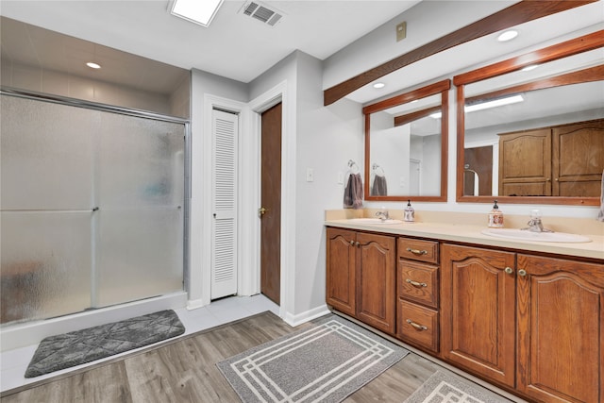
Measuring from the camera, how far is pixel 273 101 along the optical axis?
8.40 feet

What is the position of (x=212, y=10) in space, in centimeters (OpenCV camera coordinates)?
(-60, -129, 174)

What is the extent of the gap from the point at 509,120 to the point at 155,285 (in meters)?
3.23

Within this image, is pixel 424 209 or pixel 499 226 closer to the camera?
pixel 499 226

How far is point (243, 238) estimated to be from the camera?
2873 millimetres

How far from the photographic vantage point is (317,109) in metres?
2.33

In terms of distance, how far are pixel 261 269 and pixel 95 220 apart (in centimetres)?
160

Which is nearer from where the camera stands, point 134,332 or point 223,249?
point 134,332

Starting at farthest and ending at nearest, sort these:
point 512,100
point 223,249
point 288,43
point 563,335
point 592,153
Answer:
point 223,249 → point 288,43 → point 512,100 → point 592,153 → point 563,335

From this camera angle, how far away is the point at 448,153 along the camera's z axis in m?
2.09

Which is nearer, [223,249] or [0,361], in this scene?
[0,361]

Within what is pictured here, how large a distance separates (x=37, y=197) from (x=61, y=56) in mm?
1116

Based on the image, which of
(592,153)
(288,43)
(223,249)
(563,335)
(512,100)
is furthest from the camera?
(223,249)

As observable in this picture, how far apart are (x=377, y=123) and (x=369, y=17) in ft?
3.27

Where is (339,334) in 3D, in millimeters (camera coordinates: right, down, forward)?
(295, 1053, 2033)

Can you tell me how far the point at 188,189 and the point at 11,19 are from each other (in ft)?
5.48

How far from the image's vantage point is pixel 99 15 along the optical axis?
1.80 metres

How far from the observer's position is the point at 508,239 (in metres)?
1.33

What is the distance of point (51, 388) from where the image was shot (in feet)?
4.76

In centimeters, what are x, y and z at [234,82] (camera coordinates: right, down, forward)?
(-73, -128, 276)

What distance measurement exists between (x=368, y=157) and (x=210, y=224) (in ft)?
5.79

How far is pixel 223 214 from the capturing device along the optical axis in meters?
2.73

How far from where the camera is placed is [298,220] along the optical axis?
222 cm
